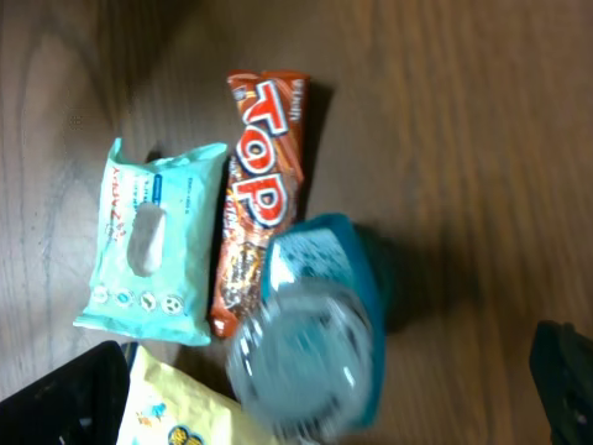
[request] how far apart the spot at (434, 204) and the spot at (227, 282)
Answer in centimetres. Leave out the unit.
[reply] 13.7
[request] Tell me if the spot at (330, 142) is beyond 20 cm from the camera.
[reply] yes
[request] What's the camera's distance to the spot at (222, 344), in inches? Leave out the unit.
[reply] 10.4
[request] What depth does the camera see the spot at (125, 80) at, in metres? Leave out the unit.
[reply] 0.286
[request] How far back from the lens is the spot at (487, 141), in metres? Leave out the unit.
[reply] 0.244
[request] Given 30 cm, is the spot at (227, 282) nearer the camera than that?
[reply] yes
